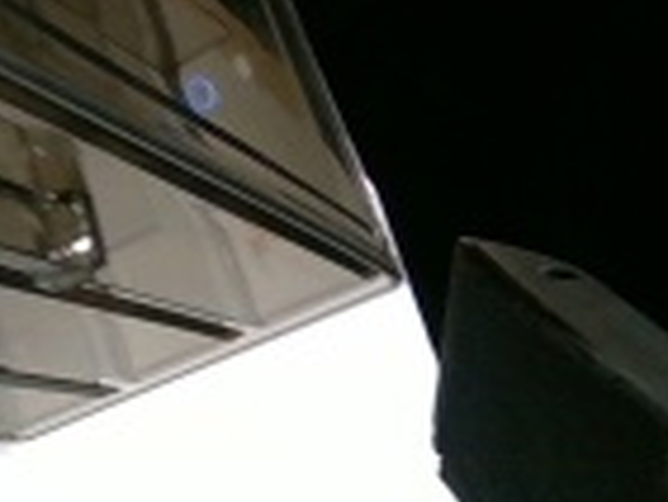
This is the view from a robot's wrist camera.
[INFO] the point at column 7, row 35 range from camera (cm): 10
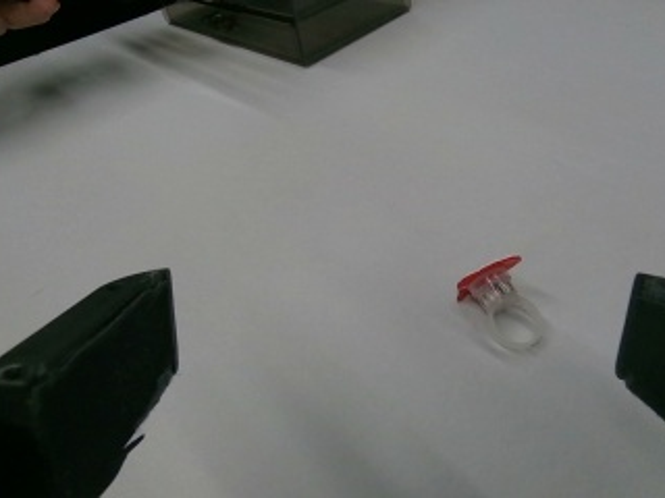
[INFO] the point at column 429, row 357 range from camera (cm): 17
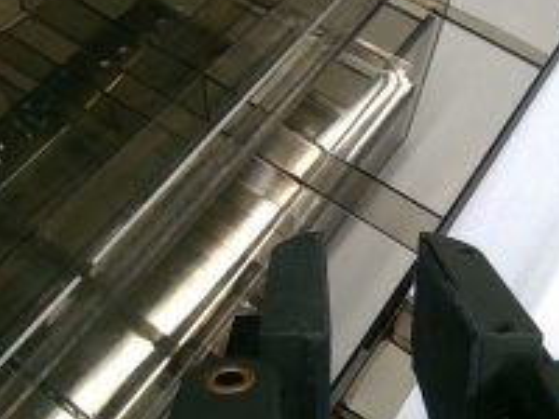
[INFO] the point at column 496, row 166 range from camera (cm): 25
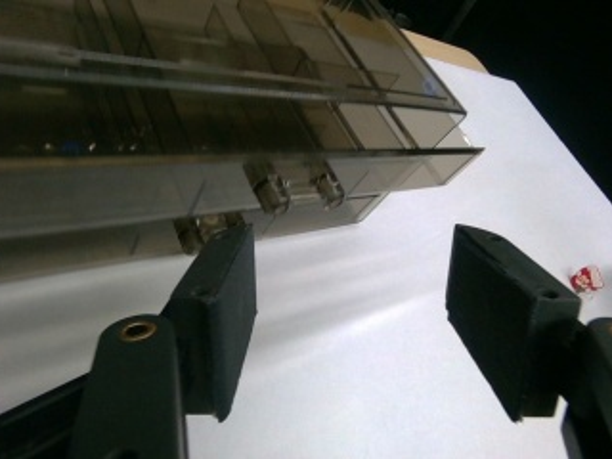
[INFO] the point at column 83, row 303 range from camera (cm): 18
